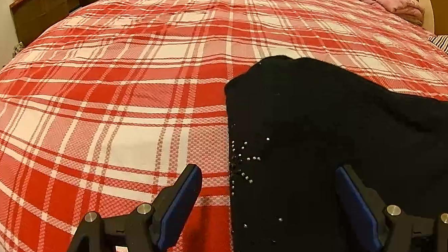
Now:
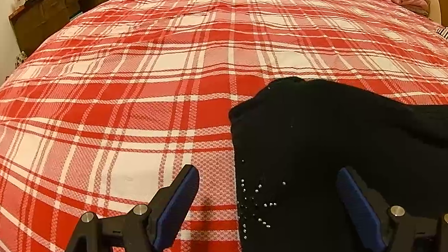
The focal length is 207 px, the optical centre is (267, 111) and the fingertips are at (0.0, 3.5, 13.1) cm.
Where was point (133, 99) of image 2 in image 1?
[135, 81]
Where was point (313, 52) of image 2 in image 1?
[305, 50]
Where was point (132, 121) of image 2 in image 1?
[134, 99]
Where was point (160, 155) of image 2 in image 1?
[160, 128]
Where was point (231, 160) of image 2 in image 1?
[226, 133]
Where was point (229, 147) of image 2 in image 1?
[224, 123]
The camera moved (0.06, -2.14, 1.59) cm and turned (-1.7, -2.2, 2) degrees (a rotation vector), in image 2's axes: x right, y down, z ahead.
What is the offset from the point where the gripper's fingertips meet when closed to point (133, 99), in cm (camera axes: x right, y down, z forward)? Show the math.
Same point in image 1: (135, 81)
Lens distortion: too large to triangulate
Estimated depth ≈ 17.9 cm
Right of the camera ≈ -13.7 cm
Down from the camera ≈ -1.2 cm
From the fingertips = (right, down, depth) - fingertips = (-13.7, -1.2, 17.9) - (0.0, 3.5, 13.1) = (-13.7, -4.7, 4.8) cm
Would closing now pinch that exact spot? no
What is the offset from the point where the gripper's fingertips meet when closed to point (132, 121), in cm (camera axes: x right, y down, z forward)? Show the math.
Same point in image 1: (134, 99)
Lens distortion: too large to triangulate
Estimated depth ≈ 16.1 cm
Right of the camera ≈ -12.4 cm
Down from the camera ≈ 0.9 cm
From the fingertips = (right, down, depth) - fingertips = (-12.4, 0.9, 16.1) - (0.0, 3.5, 13.1) = (-12.4, -2.6, 3.0) cm
Would closing now pinch that exact spot? no
